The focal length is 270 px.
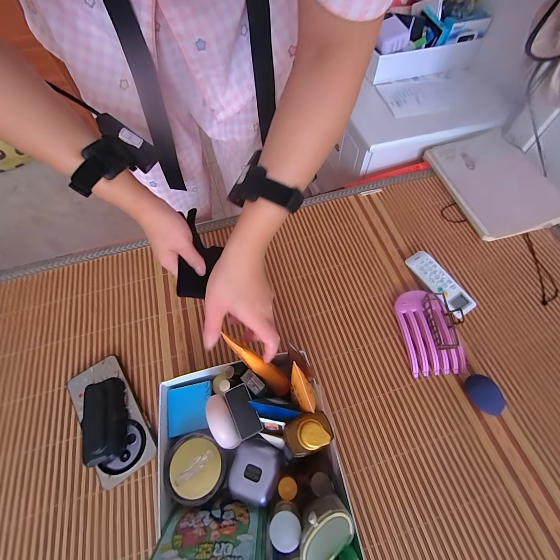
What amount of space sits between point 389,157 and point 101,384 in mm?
748

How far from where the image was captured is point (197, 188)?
56.3cm

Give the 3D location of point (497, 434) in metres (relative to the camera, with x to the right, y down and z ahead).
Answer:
(0.312, 0.221, 0.394)

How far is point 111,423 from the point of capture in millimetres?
384

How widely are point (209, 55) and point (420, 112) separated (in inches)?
21.19

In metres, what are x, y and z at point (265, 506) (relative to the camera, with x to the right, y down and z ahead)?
(-0.018, 0.266, 0.322)

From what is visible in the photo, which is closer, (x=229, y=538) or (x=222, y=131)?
(x=229, y=538)

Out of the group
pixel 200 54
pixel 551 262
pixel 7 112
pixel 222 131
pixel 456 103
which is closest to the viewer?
pixel 7 112

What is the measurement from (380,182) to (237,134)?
13.83 inches

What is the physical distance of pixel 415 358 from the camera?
0.43 m

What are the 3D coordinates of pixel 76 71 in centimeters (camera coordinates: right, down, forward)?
(-24.8, -25.4, 33.4)

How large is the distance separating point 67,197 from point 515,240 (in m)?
1.45

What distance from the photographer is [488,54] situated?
0.68 meters

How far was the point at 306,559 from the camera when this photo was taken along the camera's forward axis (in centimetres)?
24.7

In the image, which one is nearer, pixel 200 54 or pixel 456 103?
pixel 200 54

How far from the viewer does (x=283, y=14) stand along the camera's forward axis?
34.3 cm

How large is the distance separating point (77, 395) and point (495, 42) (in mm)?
1132

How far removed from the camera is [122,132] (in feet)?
1.06

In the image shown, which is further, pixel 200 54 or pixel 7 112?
pixel 200 54

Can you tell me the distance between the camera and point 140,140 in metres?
0.33

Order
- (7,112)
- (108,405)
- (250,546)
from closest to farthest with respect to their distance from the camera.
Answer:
(7,112), (250,546), (108,405)

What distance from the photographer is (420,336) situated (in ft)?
1.45

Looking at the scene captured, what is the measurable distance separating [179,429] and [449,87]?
0.93 m
